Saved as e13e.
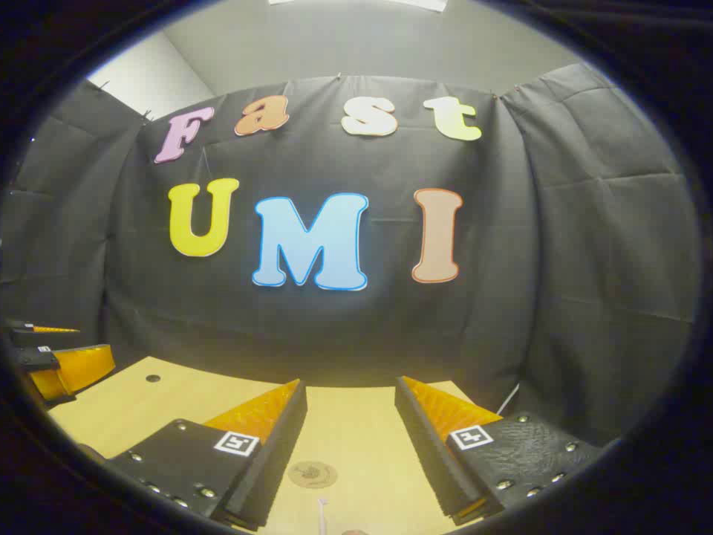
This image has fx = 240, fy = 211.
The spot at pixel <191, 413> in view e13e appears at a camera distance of 41.0 centimetres.
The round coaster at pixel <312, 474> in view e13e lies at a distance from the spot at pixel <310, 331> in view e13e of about 45.4 centimetres.
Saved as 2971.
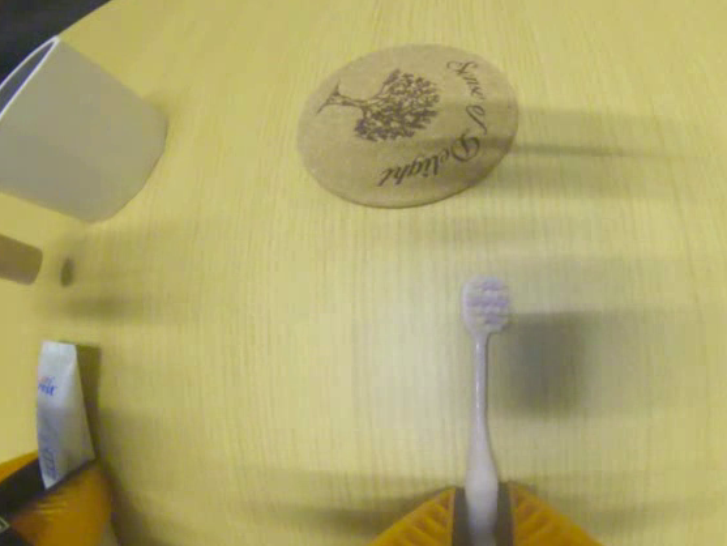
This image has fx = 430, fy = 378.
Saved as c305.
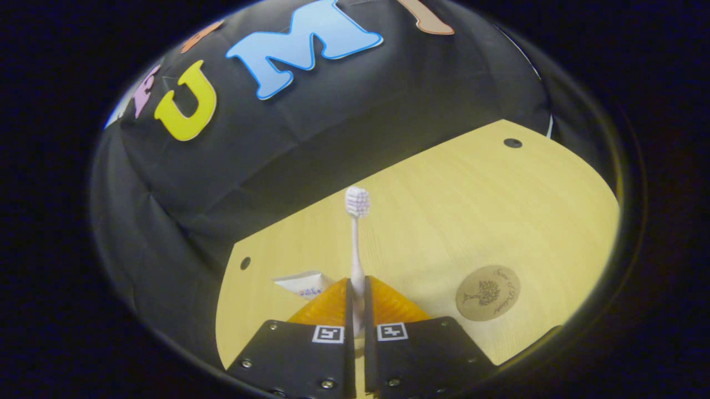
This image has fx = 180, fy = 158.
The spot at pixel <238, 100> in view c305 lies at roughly 32.8 centimetres from the camera.
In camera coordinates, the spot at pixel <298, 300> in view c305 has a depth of 30.8 centimetres.
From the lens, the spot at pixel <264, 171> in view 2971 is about 19.9 centimetres away.
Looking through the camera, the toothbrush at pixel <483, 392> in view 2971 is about 14.5 centimetres away.
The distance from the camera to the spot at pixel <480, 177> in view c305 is 30.4 centimetres.
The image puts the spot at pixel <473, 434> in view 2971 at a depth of 14.2 centimetres.
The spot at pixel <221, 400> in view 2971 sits 17.4 centimetres from the camera.
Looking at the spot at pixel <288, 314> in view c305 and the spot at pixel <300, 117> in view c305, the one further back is the spot at pixel <300, 117> in view c305.
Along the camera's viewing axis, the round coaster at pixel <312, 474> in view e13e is 28.0 centimetres out.
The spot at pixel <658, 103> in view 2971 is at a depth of 15.9 centimetres.
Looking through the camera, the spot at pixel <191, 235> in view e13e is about 71.6 centimetres away.
